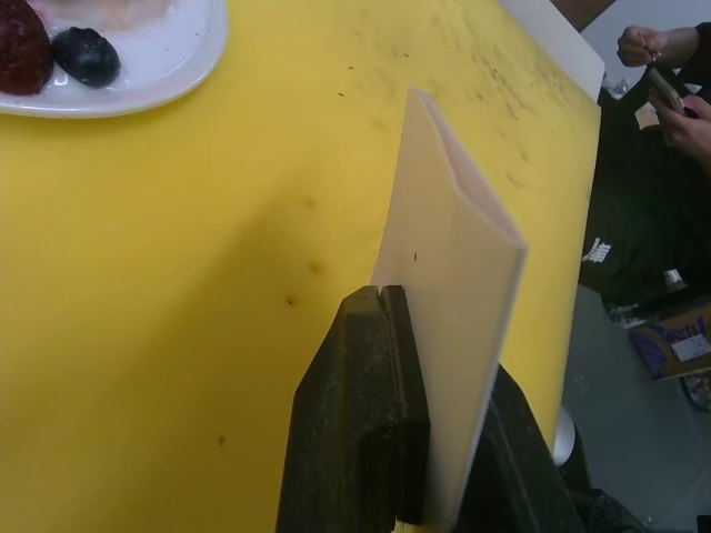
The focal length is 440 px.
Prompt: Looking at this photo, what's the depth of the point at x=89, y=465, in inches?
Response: 3.3 inches

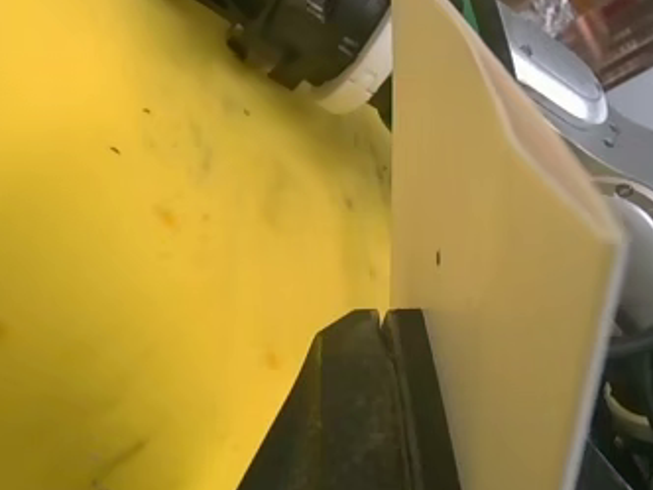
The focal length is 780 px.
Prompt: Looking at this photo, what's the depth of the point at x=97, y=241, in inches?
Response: 6.8 inches

